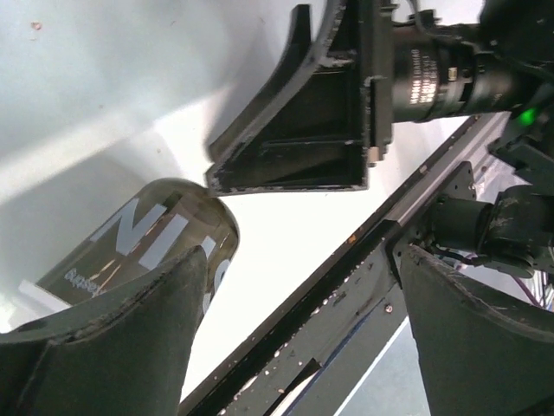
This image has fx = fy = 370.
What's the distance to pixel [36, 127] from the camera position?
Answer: 20.6 centimeters
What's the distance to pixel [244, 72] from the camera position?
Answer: 27.6 centimeters
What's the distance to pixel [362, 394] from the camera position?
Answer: 41.3 centimeters
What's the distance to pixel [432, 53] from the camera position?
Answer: 19.6 centimeters
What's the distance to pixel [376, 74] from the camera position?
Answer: 16.7 centimeters
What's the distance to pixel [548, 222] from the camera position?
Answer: 33.0 centimeters
